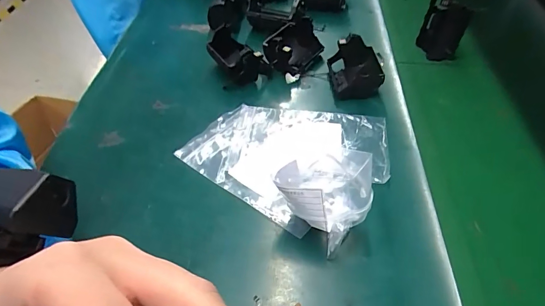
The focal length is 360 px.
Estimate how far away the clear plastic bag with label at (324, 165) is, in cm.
32.7
